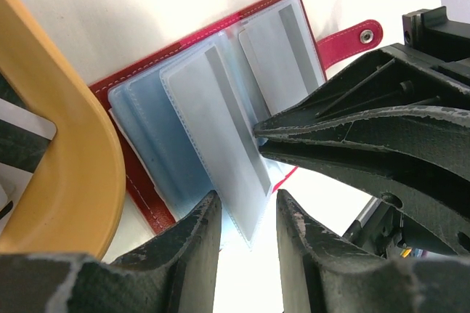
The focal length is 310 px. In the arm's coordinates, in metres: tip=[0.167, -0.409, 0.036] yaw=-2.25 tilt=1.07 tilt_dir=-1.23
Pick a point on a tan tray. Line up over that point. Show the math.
Tan tray: pixel (66, 216)
Spot straight below the gripper: (223, 193)
Error right in the picture: about -0.073 m
Error up in the picture: about 0.000 m
Picture right, in the arm's axes = (cos(yaw), sin(yaw)) = (cos(-2.25), sin(-2.25)) = (-0.628, -0.778)
Picture up, in the arm's axes = (-sin(yaw), cos(yaw)) = (0.778, -0.628)
Move = error right * picture right + error up * picture up = -0.073 * (-0.628, -0.778) + 0.000 * (0.778, -0.628) = (0.046, 0.057) m
New position = tip + move = (0.167, -0.409) + (0.046, 0.057) = (0.213, -0.352) m
Length of the move = sqrt(0.046^2 + 0.057^2) = 0.073 m
Lined up already (within 0.02 m)? 0.073 >= 0.02, so no
